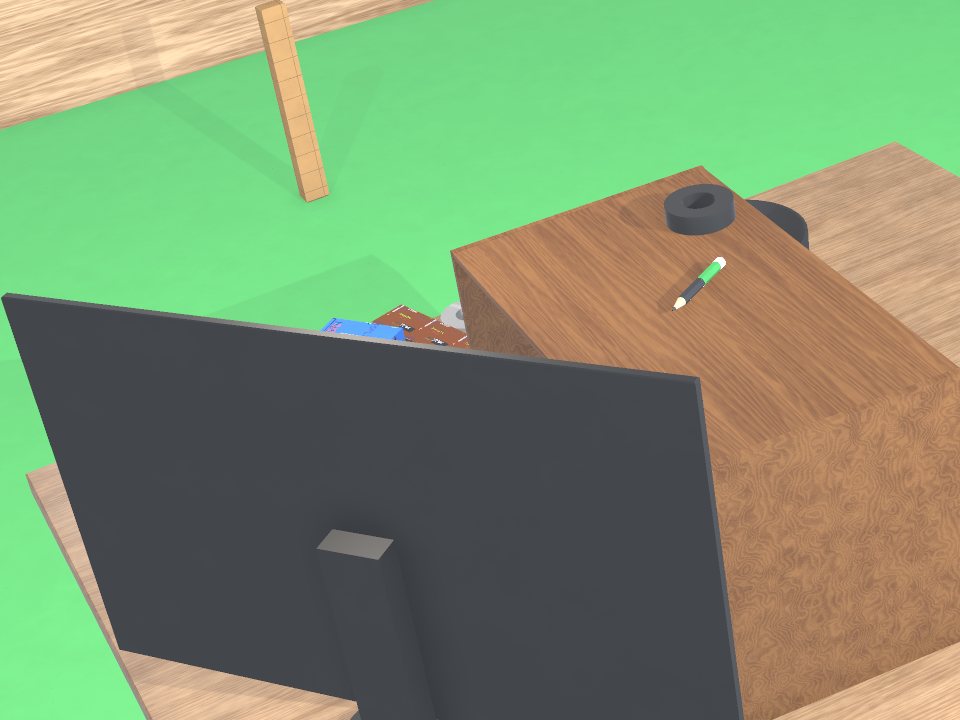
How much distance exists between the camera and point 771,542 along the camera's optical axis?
5.271 feet

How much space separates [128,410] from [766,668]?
56.4 cm

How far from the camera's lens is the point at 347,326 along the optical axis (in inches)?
89.69

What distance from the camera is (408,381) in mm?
1429

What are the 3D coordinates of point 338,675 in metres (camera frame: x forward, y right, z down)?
(1.649, -0.116, 0.259)

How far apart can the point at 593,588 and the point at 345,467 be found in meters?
0.21

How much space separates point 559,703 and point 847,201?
107.1cm

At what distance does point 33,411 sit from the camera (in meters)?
3.92

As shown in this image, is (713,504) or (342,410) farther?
(342,410)

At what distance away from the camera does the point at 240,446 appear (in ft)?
5.08

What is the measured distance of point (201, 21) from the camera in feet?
17.11

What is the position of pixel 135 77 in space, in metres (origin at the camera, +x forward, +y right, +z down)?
(5.220, -0.894, -0.733)

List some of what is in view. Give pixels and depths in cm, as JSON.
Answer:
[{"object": "pencil", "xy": [699, 282], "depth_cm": 177.2}]

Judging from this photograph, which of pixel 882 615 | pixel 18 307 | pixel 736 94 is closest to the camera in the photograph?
pixel 18 307

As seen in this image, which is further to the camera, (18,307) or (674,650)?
(18,307)

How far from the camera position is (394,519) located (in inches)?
59.65

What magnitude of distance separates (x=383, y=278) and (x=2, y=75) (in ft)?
4.89

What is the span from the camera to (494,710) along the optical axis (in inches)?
62.36
